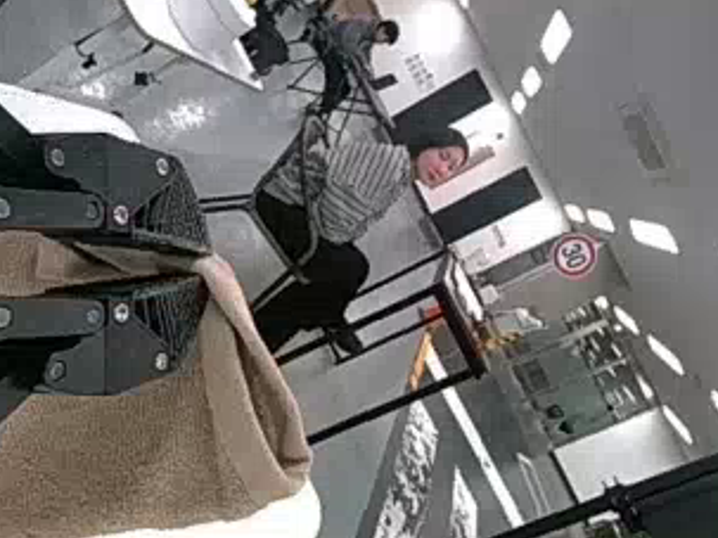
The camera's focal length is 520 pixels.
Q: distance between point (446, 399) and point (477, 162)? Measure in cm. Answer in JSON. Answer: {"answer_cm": 343.8}
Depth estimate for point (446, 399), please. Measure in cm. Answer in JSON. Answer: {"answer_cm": 512.2}
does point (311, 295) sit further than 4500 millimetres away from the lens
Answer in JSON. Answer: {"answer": false}
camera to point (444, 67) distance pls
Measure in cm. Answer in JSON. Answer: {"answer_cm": 669.2}
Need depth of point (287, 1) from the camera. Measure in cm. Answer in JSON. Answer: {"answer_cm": 383.6}
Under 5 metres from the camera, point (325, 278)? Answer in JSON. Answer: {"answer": true}
